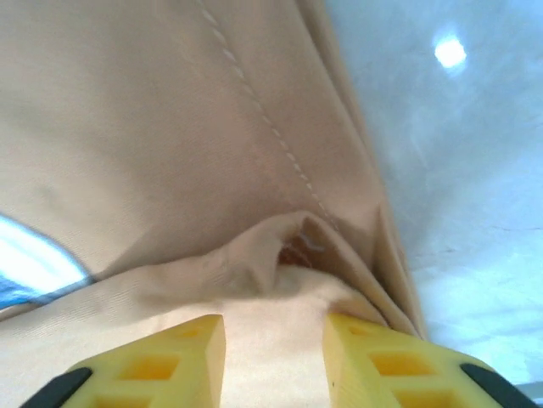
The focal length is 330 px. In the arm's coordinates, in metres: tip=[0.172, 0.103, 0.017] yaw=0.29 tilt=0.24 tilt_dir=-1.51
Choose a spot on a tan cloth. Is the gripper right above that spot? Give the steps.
Tan cloth: at (166, 125)
Where the gripper would land: (273, 320)
Offset right in the image ≈ -0.020 m
Offset up in the image ≈ 0.058 m
Image right, in the arm's axes = (cos(yaw), sin(yaw)) = (cos(0.29), sin(0.29)) = (0.958, 0.286)
Image up, in the arm's axes = (-sin(yaw), cos(yaw)) = (-0.286, 0.958)
Move = offset right × image right + offset up × image up = -0.020 × (0.958, 0.286) + 0.058 × (-0.286, 0.958) = (-0.036, 0.050) m
Target = tip + move = (0.172, 0.103) + (-0.036, 0.050) = (0.136, 0.153) m
Length of the move = √((-0.036)² + 0.050²) = 0.062 m
Lined up (within 0.02 m)? 0.062 ≥ 0.02, so no
